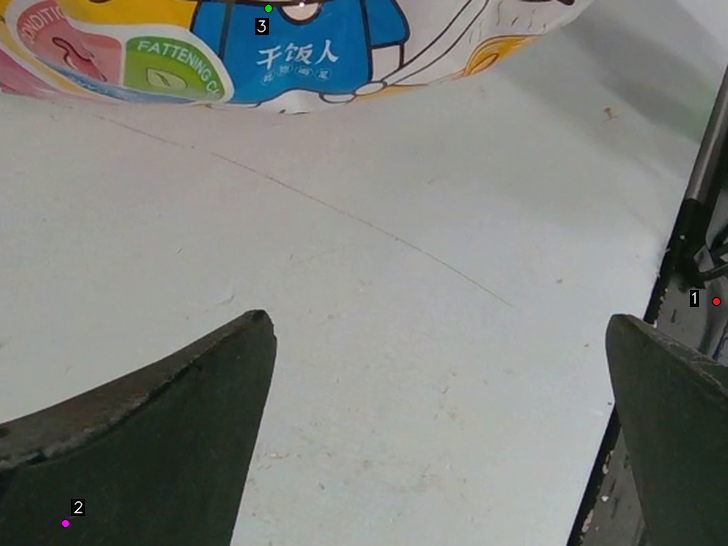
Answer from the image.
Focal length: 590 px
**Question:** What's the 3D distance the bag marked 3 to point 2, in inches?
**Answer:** roughly 5.6 in

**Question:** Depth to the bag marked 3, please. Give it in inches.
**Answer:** Close to 6.8 in.

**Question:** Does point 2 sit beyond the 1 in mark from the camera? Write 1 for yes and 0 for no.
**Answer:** 1

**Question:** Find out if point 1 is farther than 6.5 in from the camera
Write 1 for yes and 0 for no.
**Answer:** 1

